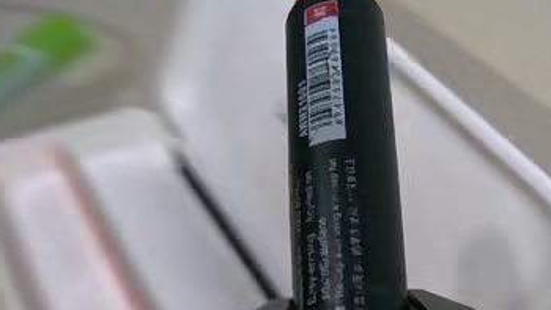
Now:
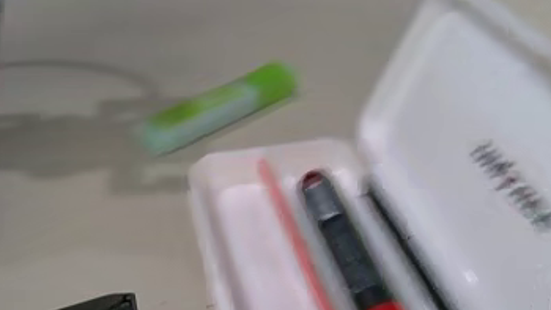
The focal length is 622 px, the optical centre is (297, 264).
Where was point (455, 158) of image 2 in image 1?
[264, 124]
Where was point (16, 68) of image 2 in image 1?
out of view
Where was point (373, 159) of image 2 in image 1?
[181, 130]
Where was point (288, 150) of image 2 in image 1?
[84, 128]
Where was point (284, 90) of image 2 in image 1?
[77, 45]
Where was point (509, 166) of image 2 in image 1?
hidden
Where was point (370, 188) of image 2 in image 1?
[183, 162]
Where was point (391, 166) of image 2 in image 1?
[201, 133]
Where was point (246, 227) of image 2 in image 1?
[45, 228]
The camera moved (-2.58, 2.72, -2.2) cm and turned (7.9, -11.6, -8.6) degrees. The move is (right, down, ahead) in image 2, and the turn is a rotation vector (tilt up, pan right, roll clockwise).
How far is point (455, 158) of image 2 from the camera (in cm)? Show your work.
Same point in image 1: (264, 124)
Lens distortion: small
With the camera's turn undone = (264, 124) rotated by (-7.9, 11.6, 8.6) degrees = (405, 217)
Disparity in y = 217 - 158 = 59 px
Pixels from centre = 217 - 264 = -47 px
Depth = (focal length * move down - pixels from centre * move ahead) / disparity = (622 * 2.72 - (-47) * (-2.2)) / 59 = (1691.84 - 103.4) / 59 = 1588.44 / 59 = 26.9 cm
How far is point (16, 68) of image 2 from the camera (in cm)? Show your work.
Same point in image 1: out of view, so can't triangulate
Estimated depth ~ 42.6 cm
